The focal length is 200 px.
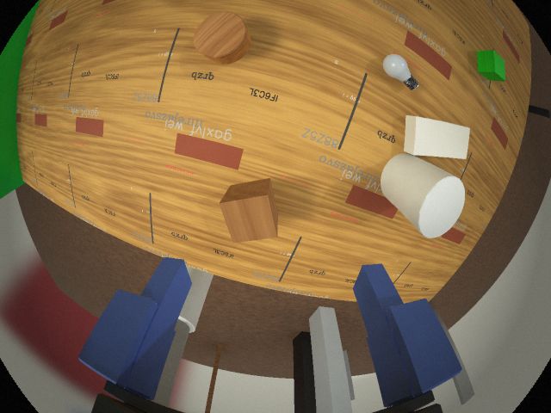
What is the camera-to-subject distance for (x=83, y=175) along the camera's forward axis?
0.206m

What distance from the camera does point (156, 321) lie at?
6.6 cm

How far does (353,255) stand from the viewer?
255 millimetres

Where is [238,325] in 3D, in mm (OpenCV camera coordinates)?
(-400, 1303, 1839)

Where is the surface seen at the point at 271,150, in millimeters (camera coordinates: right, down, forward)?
(-4, -57, 193)

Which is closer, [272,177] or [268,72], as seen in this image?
[268,72]

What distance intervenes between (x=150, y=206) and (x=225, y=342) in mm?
2634

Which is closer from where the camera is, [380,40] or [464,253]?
[380,40]

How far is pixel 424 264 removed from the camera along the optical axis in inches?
10.58

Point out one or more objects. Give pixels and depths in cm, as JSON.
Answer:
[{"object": "bulb", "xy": [399, 70], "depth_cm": 12.7}, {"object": "cylinder", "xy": [423, 194], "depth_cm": 12.9}, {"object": "box", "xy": [436, 138], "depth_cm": 15.5}, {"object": "cube", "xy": [250, 211], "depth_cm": 17.4}]

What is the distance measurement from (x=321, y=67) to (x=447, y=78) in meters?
0.169

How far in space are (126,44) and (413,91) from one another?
0.342 meters

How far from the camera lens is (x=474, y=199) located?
0.207m

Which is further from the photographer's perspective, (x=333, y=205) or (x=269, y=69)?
(x=333, y=205)

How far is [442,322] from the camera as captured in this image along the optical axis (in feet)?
3.829

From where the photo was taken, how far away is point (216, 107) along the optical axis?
6.81 inches

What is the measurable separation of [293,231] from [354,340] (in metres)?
2.746

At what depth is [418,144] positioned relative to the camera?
161 mm
